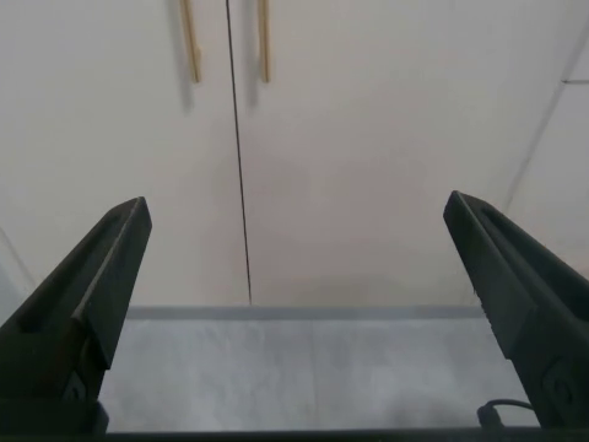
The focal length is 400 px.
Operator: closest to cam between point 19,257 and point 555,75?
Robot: Point 555,75.
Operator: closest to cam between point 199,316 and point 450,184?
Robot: Point 450,184.
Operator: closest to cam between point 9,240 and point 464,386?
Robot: Point 9,240.
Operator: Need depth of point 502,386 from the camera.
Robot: Roughly 0.81 m.
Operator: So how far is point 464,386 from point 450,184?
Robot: Roughly 0.44 m.
